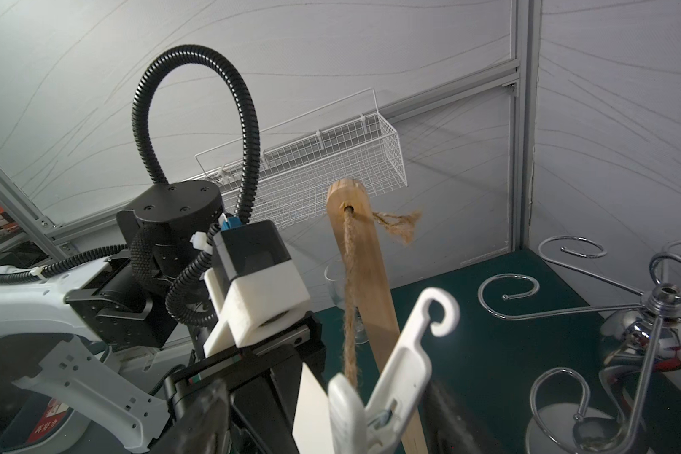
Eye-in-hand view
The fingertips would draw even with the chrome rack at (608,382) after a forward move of 11.7 cm.
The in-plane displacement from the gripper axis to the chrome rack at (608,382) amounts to 26.2 cm right and 14.3 cm down.
